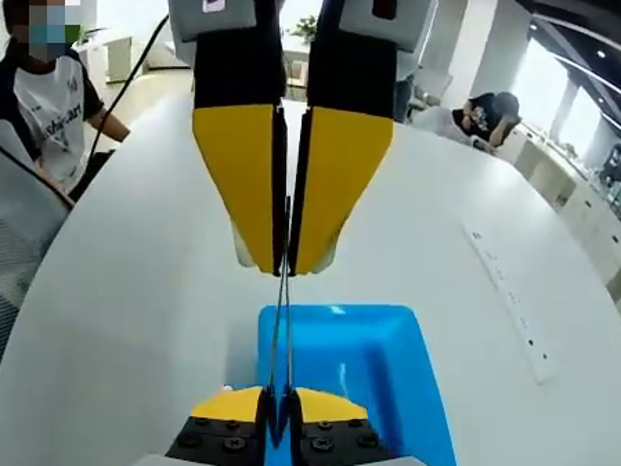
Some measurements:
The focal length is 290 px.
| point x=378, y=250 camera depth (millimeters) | 347 |
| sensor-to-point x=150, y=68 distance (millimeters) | 3562 |
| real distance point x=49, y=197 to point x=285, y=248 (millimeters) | 347 |
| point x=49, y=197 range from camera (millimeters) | 245 |
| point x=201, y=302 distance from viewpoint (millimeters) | 241 |
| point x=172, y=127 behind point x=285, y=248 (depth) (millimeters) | 407 |
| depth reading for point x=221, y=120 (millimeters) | 67 |
